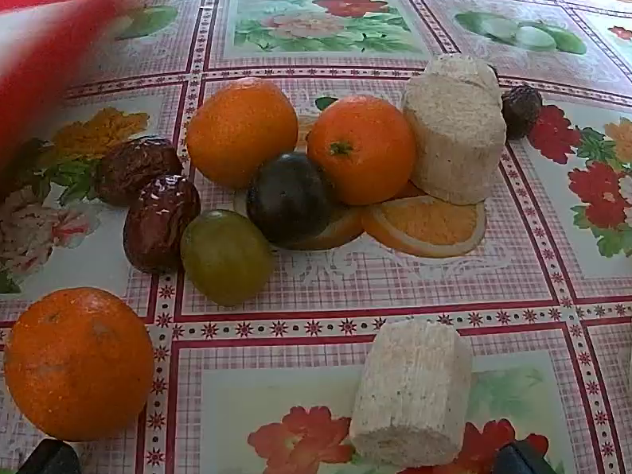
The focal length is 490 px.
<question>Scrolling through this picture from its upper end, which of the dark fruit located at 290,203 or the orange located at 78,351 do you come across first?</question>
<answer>the dark fruit</answer>
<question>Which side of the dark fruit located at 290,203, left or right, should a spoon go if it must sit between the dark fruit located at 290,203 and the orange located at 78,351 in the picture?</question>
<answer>left</answer>
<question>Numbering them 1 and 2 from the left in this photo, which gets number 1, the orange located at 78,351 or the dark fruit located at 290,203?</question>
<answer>the orange</answer>
